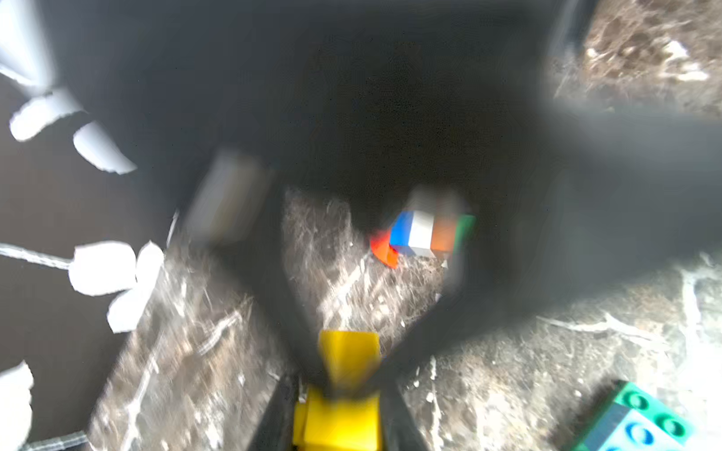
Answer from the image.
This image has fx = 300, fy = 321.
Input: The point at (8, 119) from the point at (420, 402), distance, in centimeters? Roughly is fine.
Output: Somewhere around 56 centimeters.
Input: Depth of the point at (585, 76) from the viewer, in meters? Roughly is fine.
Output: It's roughly 0.30 meters from the lens.
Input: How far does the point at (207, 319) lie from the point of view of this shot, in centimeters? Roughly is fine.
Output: That's 40 centimeters.
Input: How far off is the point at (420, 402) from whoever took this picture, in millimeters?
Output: The depth is 267 millimeters.
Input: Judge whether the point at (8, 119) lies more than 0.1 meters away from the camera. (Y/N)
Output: Y
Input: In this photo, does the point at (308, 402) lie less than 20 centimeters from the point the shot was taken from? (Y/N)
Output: Y
